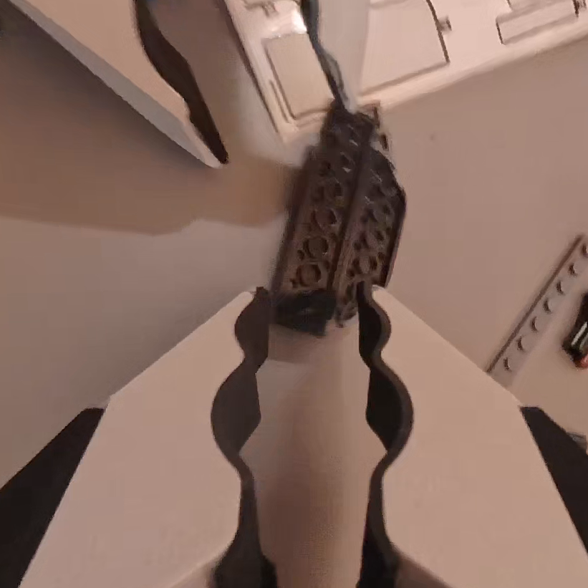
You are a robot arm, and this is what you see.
Can you tell me which is farther away, the spot at (34, 418) or the spot at (531, 466)?
=> spot at (34, 418)
What's the camera's distance to the spot at (554, 369) (m)? Digits only.
=> 0.19
How far is it from the spot at (34, 418) over to the spot at (531, 466) (m)? Digits only.
=> 0.12
How far do you reckon the spot at (127, 125) is from the spot at (452, 301) (m)? Digits only.
=> 0.11
Could you work out the distance between the spot at (513, 334) and the spot at (145, 213) (m)? Digits only.
=> 0.12
What's the depth to the spot at (145, 213) (m)? Digits only.
=> 0.16
